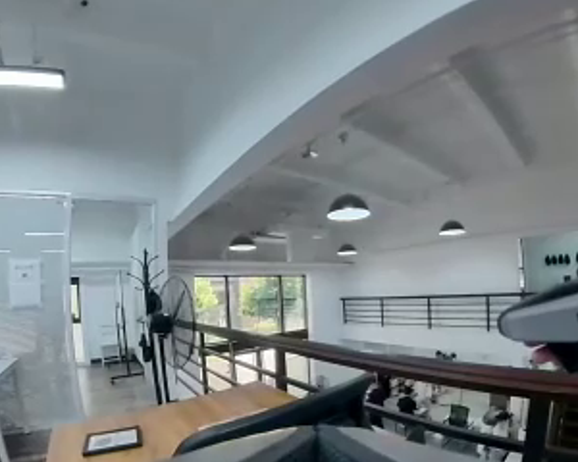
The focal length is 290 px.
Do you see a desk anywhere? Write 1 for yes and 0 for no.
1

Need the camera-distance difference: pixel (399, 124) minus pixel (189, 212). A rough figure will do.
1.2 m

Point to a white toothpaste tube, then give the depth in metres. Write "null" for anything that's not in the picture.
null

